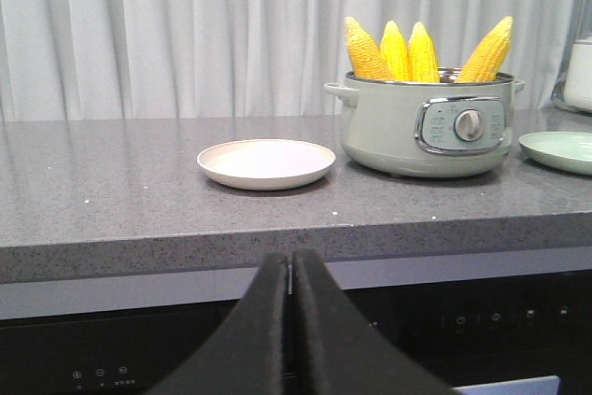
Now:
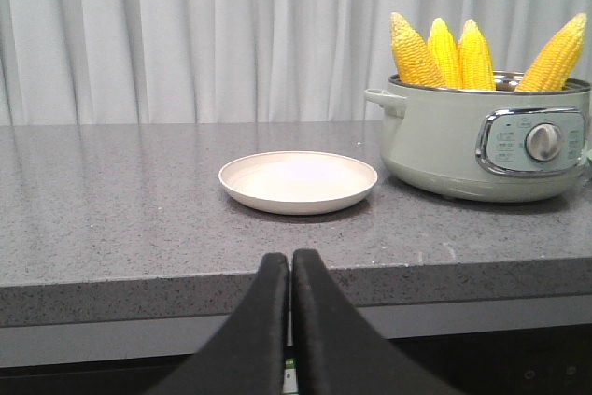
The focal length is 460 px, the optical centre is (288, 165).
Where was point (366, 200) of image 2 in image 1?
[325, 178]
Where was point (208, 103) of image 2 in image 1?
[189, 99]
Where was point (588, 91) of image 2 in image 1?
[510, 82]
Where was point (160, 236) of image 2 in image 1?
[146, 208]
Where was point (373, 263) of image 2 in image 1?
[325, 224]
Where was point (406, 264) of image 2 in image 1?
[352, 225]
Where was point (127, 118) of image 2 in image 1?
[113, 113]
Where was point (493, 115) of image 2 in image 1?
[427, 103]
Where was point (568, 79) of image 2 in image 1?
[497, 73]
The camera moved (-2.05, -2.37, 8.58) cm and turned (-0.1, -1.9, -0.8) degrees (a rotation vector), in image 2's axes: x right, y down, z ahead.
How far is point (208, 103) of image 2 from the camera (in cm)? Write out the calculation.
In image 1: (189, 99)
Lens distortion: small
With the camera's turn undone = (189, 99) rotated by (0.1, 1.9, 0.8) degrees = (206, 97)
Shift in y = 97 - 103 = -6 px, too small to triangulate
Depth ~ 99.8 cm
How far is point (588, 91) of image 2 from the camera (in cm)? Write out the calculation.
In image 1: (510, 82)
Lens distortion: small
With the camera's turn undone = (510, 82) rotated by (0.1, 1.9, 0.8) degrees = (530, 83)
Shift in x = 530 - 588 = -58 px
Pixels from centre = 530 - 288 = 242 px
Depth = (focal length * move right - pixels from centre * move ahead) / shift = (460 * (-2.05) - 242 * 8.58) / (-58) = (-943 - 2076.36) / (-58) = -3019.36 / (-58) = 52.1 cm
